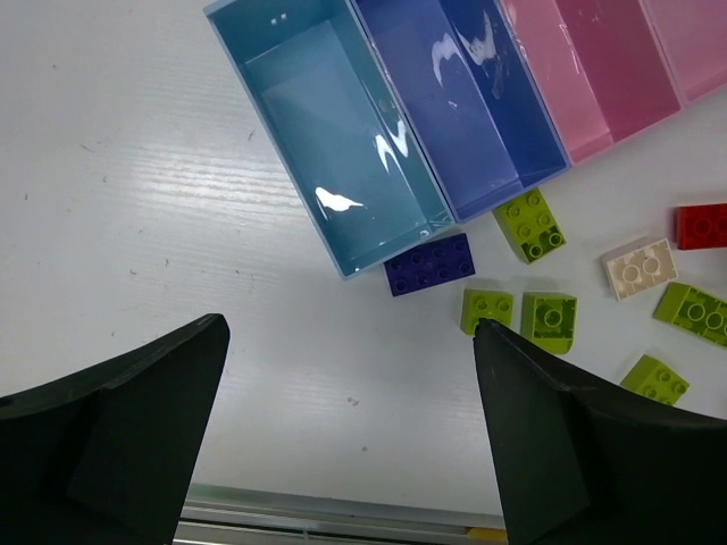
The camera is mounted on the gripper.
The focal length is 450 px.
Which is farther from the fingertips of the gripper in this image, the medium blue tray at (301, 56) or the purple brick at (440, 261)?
medium blue tray
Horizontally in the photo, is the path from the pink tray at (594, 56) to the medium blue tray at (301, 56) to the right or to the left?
left
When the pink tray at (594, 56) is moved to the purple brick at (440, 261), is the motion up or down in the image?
down
